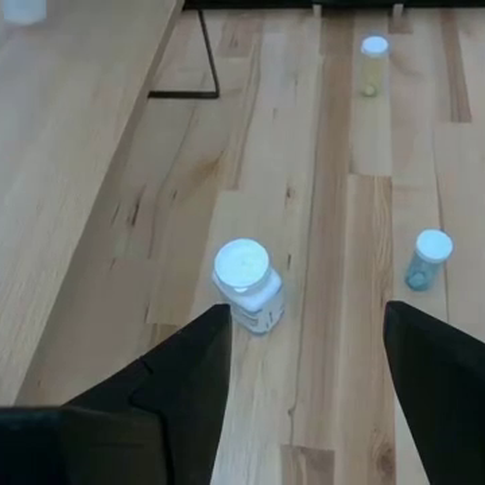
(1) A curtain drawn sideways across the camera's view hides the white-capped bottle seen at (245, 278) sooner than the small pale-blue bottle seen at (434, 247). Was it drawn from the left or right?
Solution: left
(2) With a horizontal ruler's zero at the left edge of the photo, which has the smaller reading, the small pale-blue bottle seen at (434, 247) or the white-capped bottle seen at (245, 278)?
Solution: the white-capped bottle
